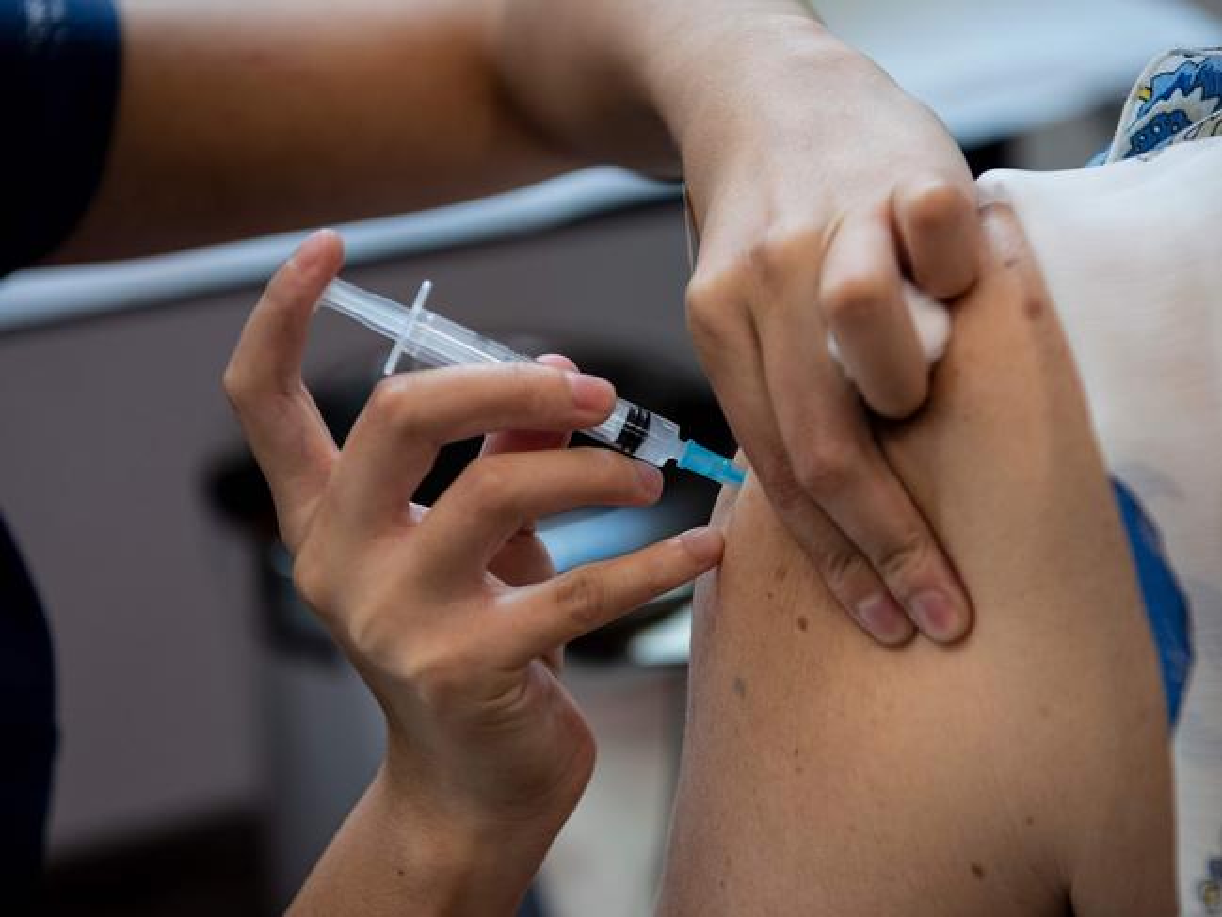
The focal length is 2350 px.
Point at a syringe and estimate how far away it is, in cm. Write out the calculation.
Location: (477, 349)
Opposite edges: (326, 289), (744, 477)
Size in the image = sqrt((744 - 326)^2 + (477 - 289)^2) = 458 px
Physical size ≈ 10.5 cm
Depth = focal length * physical size / size in the image = 2350 * 10.5 / 458 = 53.9 cm
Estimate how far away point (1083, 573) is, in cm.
46.8
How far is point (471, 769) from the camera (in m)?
0.533
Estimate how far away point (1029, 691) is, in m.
0.474
